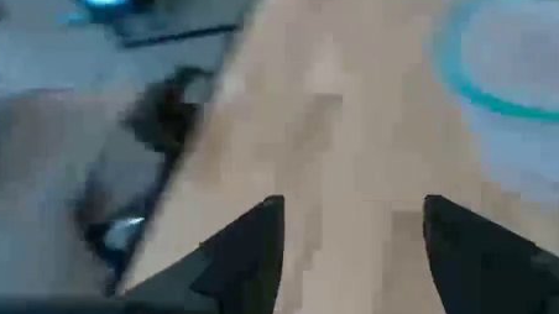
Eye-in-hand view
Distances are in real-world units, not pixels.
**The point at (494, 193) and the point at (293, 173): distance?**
approx. 0.126 meters

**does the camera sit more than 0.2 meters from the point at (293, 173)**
yes

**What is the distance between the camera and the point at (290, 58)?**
approx. 0.369 meters

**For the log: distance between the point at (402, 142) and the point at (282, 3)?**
approx. 0.253 meters

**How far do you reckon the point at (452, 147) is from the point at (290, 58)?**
approx. 0.186 meters

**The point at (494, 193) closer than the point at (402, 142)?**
yes

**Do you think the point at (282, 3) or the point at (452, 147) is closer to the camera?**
the point at (452, 147)

